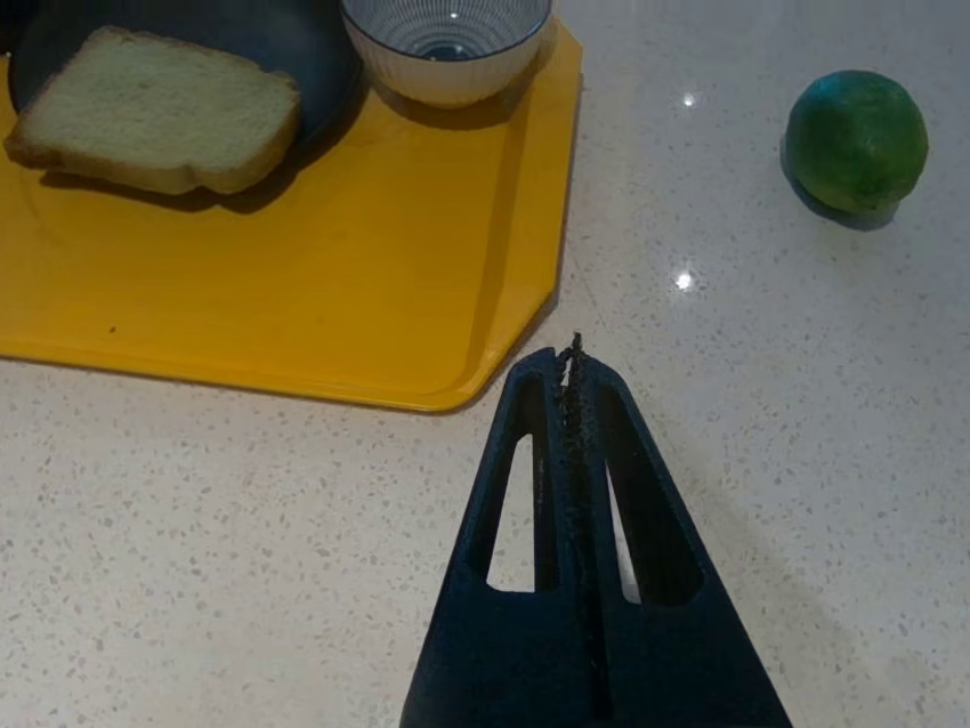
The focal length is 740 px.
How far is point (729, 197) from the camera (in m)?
0.400
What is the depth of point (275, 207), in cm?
39.1
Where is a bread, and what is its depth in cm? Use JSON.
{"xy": [160, 115], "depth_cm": 37.1}
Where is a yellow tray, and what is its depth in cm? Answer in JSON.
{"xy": [353, 292], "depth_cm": 37.0}
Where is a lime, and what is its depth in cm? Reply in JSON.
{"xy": [855, 127], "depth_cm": 36.0}
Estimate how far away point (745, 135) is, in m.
0.417
